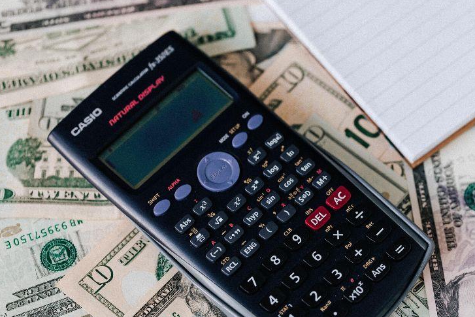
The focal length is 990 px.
| the calculator @ (244, 199) camera distance (cm) | 44.0 |
| the calculator keypad @ (293, 236) camera distance (cm) | 43.5 |
| the calculator display screen @ (166, 129) camera distance (cm) | 45.4 |
| the us dollar bill @ (320, 98) camera distance (cm) | 49.1 |
| the directional pad @ (217, 171) camera distance (cm) | 44.5 |
| the spot at (397, 62) camera distance (cm) | 47.9 |
| the directional pad @ (217, 171) ↔ the us dollar bill @ (320, 98) distance (cm) | 7.3 |
| the spot at (265, 258) distance from lens (cm) | 43.1 |
